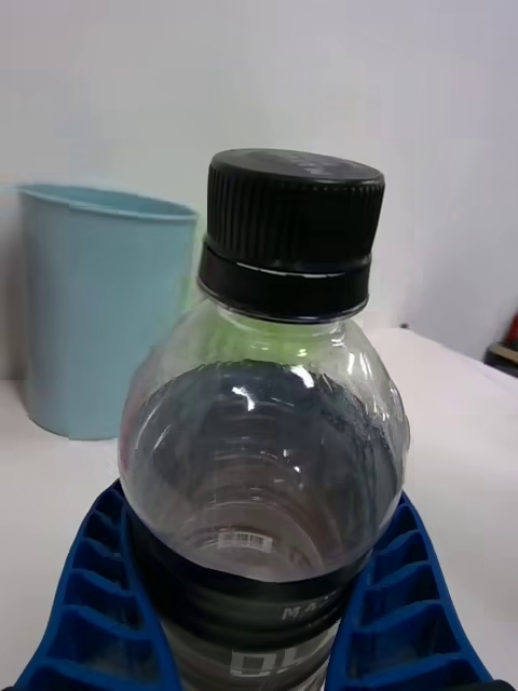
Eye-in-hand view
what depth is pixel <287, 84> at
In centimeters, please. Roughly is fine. 55 cm
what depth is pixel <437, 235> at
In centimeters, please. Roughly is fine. 92 cm
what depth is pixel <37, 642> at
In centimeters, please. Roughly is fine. 25 cm
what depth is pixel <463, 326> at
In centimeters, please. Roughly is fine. 121 cm
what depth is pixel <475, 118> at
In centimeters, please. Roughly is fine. 81 cm
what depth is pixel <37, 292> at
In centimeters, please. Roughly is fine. 37 cm
